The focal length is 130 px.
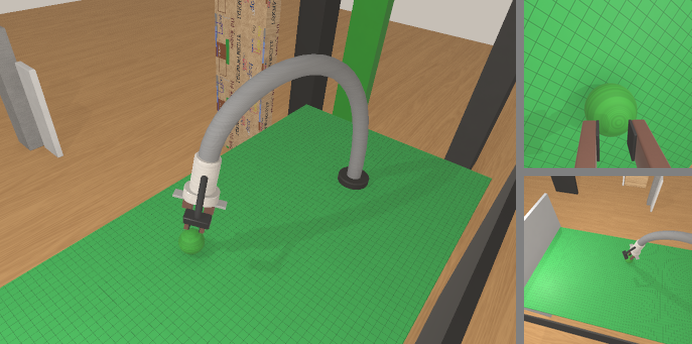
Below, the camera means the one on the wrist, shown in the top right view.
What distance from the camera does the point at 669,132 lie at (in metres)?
0.226

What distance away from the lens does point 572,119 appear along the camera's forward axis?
177mm

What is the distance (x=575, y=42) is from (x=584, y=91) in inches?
2.45

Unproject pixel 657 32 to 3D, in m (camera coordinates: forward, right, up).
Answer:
(0.176, 0.064, 0.067)

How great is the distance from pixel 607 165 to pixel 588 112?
13.2 centimetres

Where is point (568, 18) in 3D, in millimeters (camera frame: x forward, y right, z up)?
(145, -45, 74)

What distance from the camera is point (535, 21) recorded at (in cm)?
13.8

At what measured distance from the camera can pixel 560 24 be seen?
0.474 feet

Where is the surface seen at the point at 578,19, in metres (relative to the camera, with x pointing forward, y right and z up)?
(0.148, -0.034, 0.074)

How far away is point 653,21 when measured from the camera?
171mm

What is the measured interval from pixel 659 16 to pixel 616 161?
0.221m

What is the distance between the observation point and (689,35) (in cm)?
18.9

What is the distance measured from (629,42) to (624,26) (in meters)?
0.019

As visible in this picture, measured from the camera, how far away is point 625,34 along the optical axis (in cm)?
16.6

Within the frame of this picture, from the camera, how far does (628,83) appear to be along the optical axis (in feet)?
0.605

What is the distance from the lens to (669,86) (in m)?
0.202

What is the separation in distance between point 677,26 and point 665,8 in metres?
0.030
